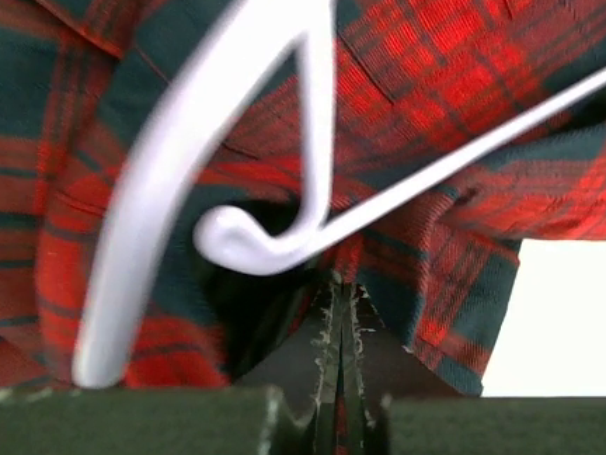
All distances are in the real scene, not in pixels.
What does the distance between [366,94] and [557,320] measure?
0.141 m

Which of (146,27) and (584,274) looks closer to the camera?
(146,27)

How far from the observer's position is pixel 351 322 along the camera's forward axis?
11.2 cm

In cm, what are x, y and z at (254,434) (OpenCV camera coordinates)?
(-0.3, 1.3, 3.4)

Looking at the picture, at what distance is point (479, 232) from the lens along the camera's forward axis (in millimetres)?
223

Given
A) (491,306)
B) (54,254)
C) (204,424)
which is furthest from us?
(491,306)

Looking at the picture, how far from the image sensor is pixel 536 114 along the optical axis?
0.181 metres

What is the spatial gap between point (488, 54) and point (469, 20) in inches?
0.51

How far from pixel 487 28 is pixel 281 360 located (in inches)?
5.41

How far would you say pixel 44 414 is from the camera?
35 millimetres

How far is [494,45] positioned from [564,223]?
0.076 m

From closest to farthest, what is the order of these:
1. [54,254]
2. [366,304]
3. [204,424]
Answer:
[204,424] → [366,304] → [54,254]

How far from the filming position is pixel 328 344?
100 mm

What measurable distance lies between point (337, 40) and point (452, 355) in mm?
129

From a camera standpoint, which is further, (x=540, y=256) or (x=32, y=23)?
(x=540, y=256)

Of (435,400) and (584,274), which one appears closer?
(435,400)

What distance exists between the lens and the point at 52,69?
203 mm

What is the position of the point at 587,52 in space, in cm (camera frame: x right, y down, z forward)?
(9.9, -6.1, 18.3)

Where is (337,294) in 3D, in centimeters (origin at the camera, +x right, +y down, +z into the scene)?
(0.9, 1.6, 13.3)

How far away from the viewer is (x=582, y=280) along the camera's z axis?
246mm

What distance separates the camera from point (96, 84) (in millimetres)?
207

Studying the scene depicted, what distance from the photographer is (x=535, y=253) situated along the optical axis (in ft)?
0.803

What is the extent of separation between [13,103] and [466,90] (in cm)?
15.5
